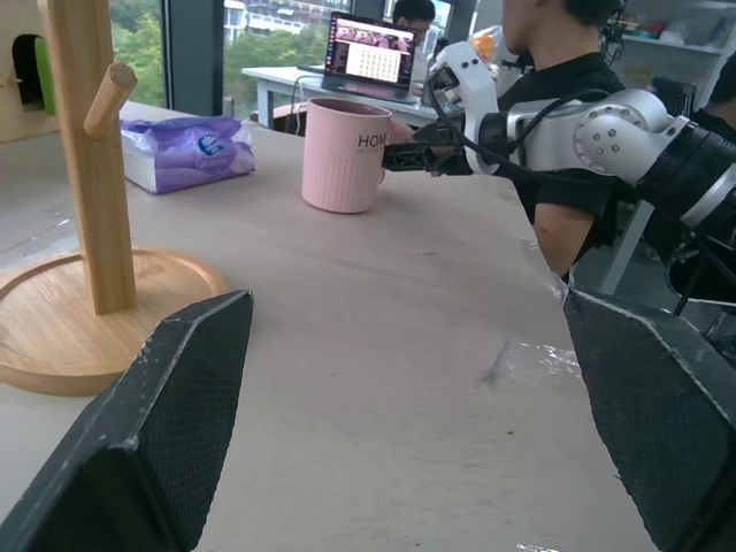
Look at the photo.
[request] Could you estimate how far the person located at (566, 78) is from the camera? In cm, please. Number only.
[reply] 78.4
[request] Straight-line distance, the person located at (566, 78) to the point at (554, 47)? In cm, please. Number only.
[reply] 6.5
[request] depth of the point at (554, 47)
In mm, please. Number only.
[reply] 797
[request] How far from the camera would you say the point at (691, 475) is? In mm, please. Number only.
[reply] 65
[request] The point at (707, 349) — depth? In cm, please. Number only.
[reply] 7.0
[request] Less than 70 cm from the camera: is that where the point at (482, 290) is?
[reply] yes
